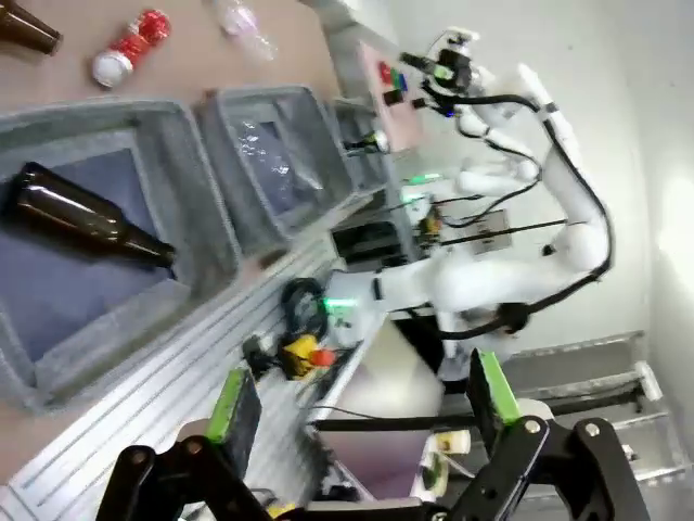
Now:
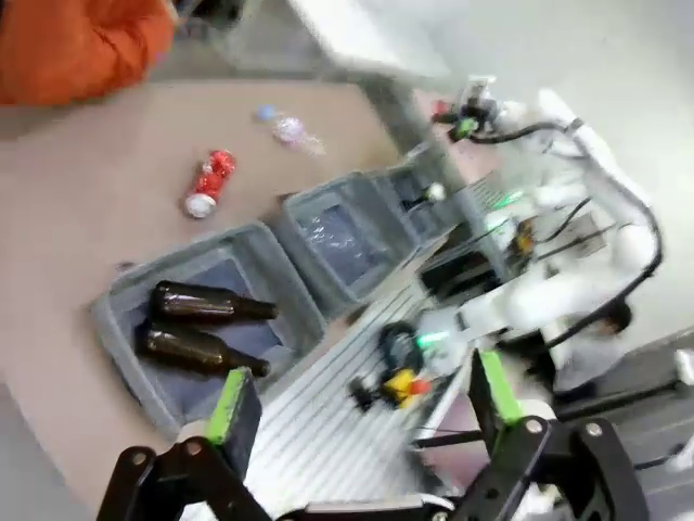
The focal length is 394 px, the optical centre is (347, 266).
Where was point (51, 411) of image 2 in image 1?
out of view
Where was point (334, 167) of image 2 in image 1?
[276, 82]
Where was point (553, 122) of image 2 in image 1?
[527, 98]
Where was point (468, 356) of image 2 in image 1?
[372, 331]
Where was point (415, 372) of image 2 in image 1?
[317, 340]
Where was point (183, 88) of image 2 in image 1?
out of view
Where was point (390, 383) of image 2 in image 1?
[292, 349]
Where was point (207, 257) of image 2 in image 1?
[99, 140]
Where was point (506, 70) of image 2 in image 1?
hidden
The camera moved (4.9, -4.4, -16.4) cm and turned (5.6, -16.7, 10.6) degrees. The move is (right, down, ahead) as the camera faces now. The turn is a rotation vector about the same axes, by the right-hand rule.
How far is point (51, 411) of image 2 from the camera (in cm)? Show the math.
Same point in image 1: out of view, so can't triangulate
Depth by eye ≈ 34.8 cm
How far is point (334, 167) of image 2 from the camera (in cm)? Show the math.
Same point in image 1: (276, 82)
Lens distortion: too large to triangulate
Depth by eye ≈ 94.7 cm
